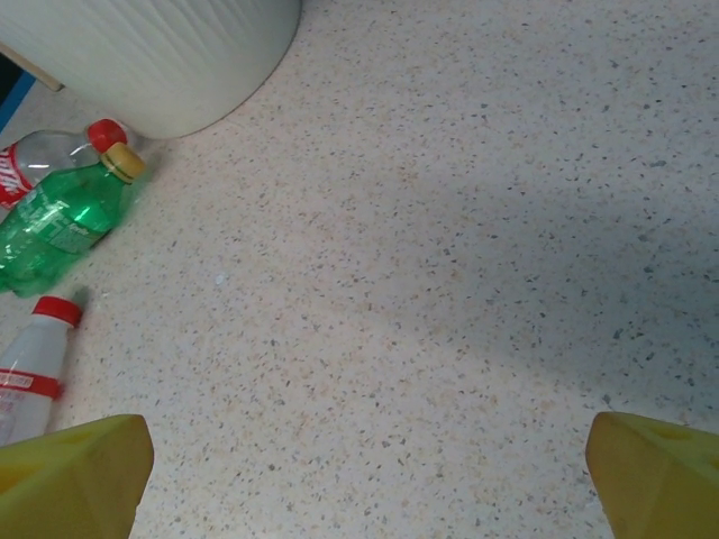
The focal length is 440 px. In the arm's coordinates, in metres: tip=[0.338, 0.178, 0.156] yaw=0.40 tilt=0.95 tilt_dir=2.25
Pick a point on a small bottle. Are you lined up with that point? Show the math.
Small bottle: pixel (43, 152)
Going straight down, the gripper lands at: (473, 460)
Error right in the picture ≈ -0.336 m
Error up in the picture ≈ 0.254 m
Picture right, in the arm's axes = (cos(yaw), sin(yaw)) = (cos(0.40), sin(0.40)) = (0.921, 0.389)
Picture up, in the arm's axes = (-sin(yaw), cos(yaw)) = (-0.389, 0.921)
Move = error right × picture right + error up × picture up = -0.336 × (0.921, 0.389) + 0.254 × (-0.389, 0.921) = (-0.408, 0.103) m
New position = tip + move = (0.338, 0.178) + (-0.408, 0.103) = (-0.070, 0.281) m
Length of the move = √((-0.408)² + 0.103²) = 0.421 m
Lined up (within 0.02 m)? 0.421 ≥ 0.02, so no
